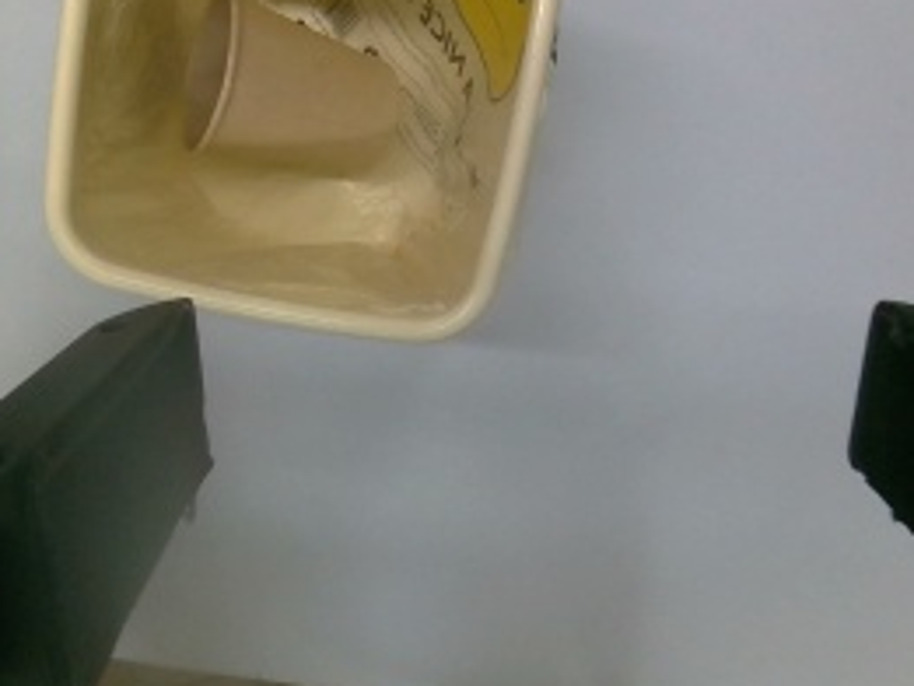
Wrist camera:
Query: If we cropped this photo down to only its left half, would the tan paper cup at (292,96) still be in it?
Result: yes
Query: From the camera's own point of view, is the tan paper cup toward its left or right?
Result: left
